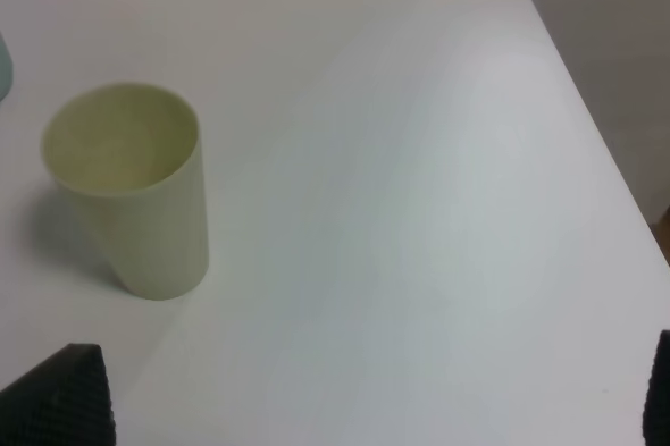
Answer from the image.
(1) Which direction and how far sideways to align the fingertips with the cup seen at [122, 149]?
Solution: Left by 0.119 m
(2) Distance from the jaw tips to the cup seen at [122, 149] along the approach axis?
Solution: Around 0.247 m
